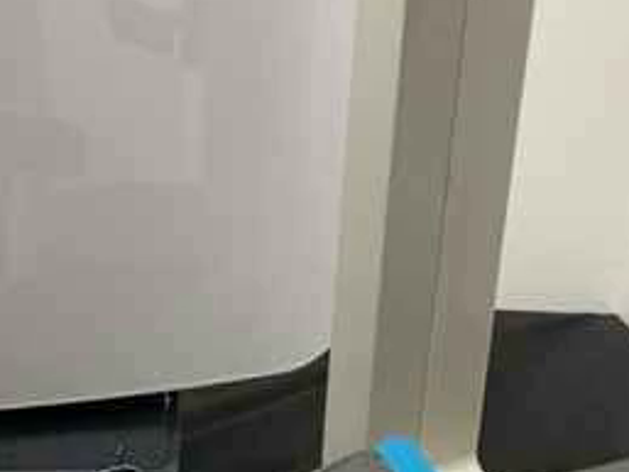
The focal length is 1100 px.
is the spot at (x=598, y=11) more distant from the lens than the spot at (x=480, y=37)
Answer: Yes.
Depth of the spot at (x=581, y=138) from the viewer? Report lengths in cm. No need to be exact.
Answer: 82 centimetres.
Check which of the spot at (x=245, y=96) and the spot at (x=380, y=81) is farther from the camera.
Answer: The spot at (x=245, y=96).
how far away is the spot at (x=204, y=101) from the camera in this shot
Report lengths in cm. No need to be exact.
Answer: 33 centimetres.
